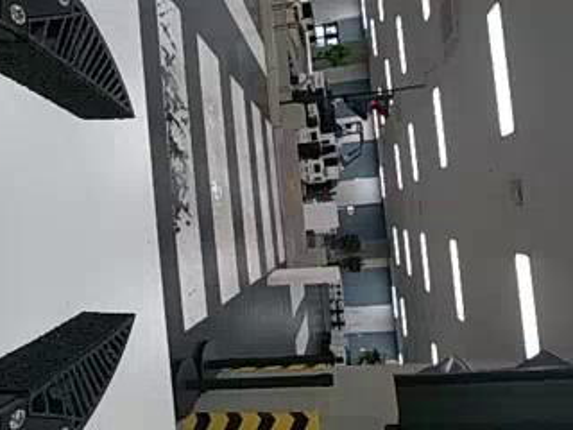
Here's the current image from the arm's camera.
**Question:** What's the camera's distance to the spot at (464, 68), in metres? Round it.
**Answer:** 5.0 m

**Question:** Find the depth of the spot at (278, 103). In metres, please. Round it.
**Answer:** 6.5 m

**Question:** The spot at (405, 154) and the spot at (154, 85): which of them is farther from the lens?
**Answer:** the spot at (405, 154)

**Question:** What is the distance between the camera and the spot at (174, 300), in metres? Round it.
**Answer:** 2.3 m

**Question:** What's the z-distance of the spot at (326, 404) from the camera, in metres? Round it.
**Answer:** 2.4 m

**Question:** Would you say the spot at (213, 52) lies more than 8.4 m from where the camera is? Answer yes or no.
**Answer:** no

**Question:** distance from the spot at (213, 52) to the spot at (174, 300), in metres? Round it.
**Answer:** 2.4 m

